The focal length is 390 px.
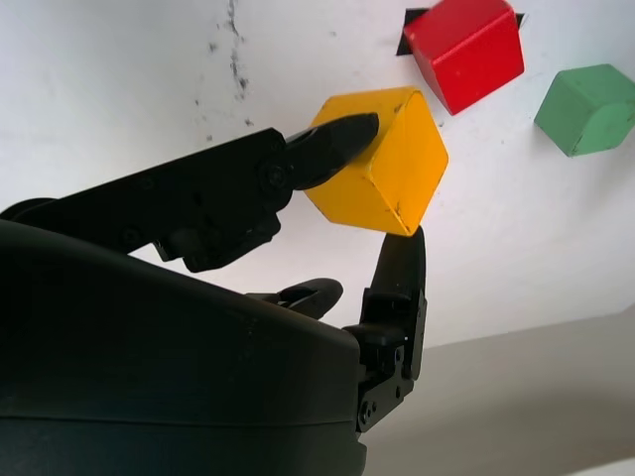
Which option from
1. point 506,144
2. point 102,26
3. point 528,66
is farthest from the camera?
point 506,144

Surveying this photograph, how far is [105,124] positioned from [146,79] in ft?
0.139

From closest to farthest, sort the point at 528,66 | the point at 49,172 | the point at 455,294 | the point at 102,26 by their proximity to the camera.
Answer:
the point at 102,26
the point at 49,172
the point at 528,66
the point at 455,294

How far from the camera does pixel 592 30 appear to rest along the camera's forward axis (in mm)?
275

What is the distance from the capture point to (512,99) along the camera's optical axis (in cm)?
30.9

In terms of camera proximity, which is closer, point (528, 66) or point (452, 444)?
point (528, 66)

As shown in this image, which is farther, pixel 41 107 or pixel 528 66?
pixel 528 66

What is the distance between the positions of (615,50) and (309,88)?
23.7 centimetres

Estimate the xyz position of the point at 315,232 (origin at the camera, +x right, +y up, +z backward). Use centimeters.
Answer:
(-1.1, 0.6, -38.6)

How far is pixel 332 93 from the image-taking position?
268 mm

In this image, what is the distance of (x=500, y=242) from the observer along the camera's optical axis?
490 mm

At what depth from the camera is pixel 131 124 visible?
0.250m

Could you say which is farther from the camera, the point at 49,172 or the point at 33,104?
the point at 49,172

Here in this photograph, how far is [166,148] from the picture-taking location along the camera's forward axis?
27.1 cm

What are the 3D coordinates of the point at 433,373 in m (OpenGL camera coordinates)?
(0.242, -0.304, -0.877)

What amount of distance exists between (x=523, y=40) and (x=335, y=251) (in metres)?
0.249

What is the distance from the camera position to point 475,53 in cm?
21.5

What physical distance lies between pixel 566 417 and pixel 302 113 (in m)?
1.084

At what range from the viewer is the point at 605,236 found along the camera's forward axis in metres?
0.545

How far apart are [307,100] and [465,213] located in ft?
0.769

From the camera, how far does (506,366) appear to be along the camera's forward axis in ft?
3.055

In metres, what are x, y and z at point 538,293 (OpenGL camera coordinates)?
(0.360, -0.092, -0.657)

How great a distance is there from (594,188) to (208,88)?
430 millimetres
